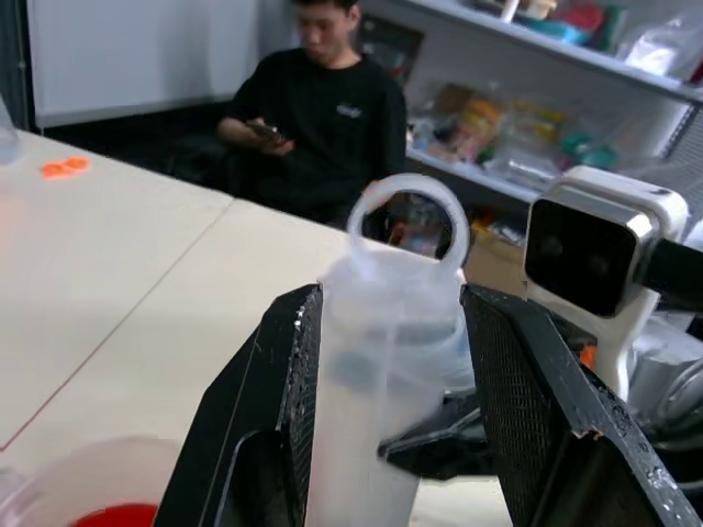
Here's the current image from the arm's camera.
| camera depth of point 577,367 | 0.067 meters. |
| point 514,367 to point 80,372 straight line | 0.377 meters. |
| point 658,51 observed depth | 1.295 meters. |
| Euclidean point 658,51–point 693,298 | 1.566 meters. |
